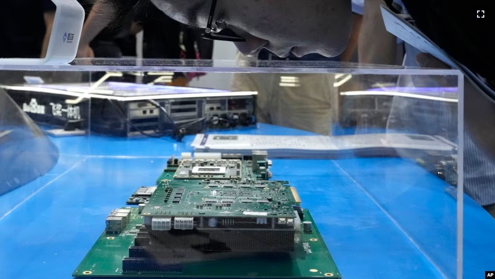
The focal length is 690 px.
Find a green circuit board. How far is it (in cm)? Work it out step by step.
Location: (223, 199)
Endpoints: (150, 199), (297, 199)
Size in pixels = 297 - 150 = 147 px
Actual size: about 17.0 cm
Distance from the camera = focal length * actual size / size in pixels = 690 * 17.0 / 147 = 79.8 cm
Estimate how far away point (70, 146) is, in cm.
116.9
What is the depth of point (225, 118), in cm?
117.5
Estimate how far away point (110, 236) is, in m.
0.82
